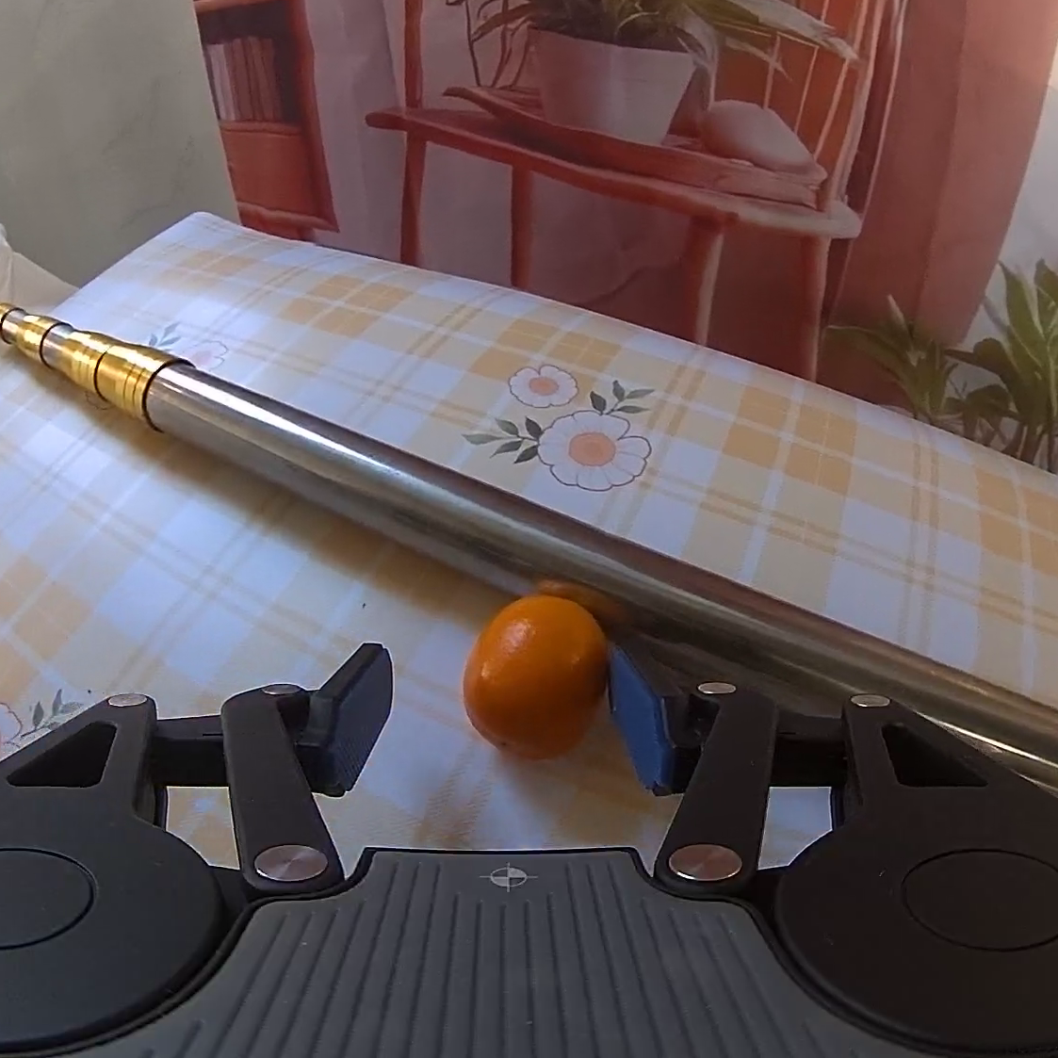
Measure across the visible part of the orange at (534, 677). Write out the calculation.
True span ≈ 4.0 cm
Edge pixels: (502, 749), (571, 600)
Span in the image = sqrt((571 - 502)^2 + (749 - 600)^2) = 164 px
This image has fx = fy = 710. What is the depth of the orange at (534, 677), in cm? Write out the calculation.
Depth = focal length * true span / span in the image = 710 * 4.0 / 164 = 17.3 cm
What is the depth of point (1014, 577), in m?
0.20
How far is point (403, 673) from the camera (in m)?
0.19
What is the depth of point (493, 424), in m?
0.26
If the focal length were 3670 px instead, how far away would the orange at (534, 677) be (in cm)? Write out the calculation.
Depth = focal length * true span / span in the image = 3670 * 4.0 / 164 = 89.5 cm
